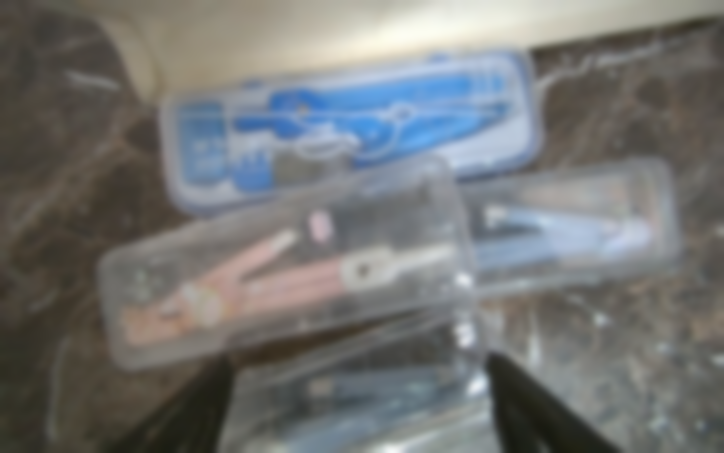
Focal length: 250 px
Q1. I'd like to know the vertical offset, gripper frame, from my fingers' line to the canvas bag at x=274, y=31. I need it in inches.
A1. up 4.2 inches

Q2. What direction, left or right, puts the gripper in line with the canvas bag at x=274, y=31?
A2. left

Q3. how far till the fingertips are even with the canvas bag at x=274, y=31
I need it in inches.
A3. 2.3 inches

